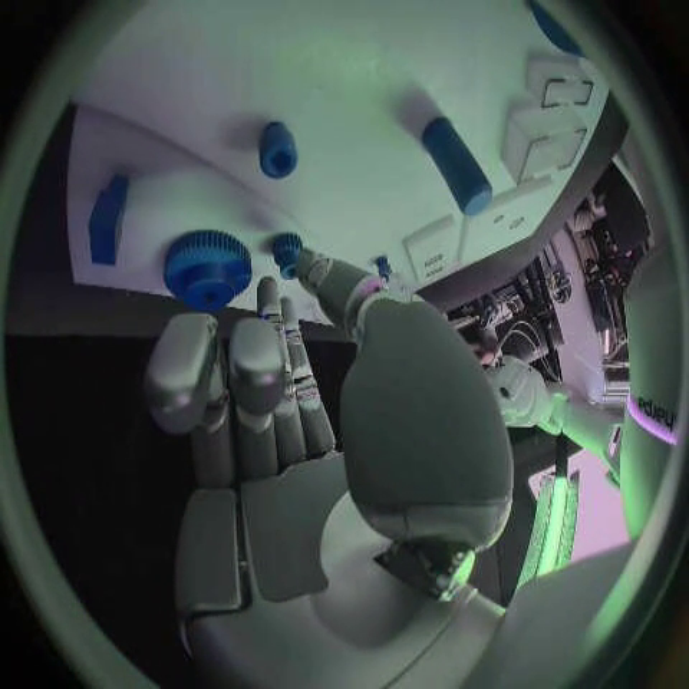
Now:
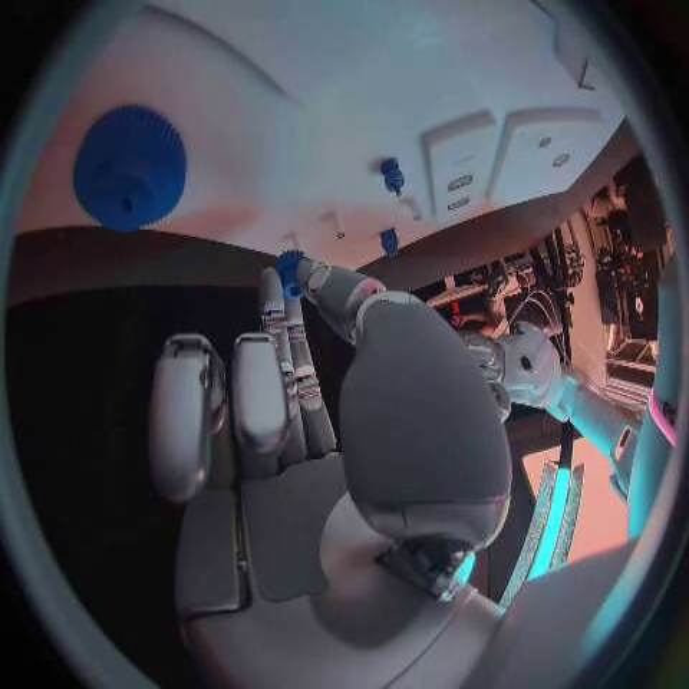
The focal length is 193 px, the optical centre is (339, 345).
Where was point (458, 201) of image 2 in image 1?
[434, 270]
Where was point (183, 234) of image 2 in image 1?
[230, 307]
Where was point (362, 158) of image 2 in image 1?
[362, 259]
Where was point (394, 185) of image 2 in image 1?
[384, 275]
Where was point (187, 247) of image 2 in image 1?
[230, 315]
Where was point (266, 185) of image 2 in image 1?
[297, 280]
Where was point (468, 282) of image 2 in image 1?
[460, 315]
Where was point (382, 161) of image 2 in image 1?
[376, 258]
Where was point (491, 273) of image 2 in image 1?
[482, 304]
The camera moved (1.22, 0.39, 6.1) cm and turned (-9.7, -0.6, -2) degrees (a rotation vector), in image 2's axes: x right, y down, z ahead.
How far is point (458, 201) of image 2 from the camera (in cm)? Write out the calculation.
In image 1: (434, 270)
Lens distortion: too large to triangulate
Depth by eye ~ 15.4 cm
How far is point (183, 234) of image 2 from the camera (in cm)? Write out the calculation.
In image 1: (230, 307)
Lens distortion: too large to triangulate
Depth by eye ~ 10.9 cm
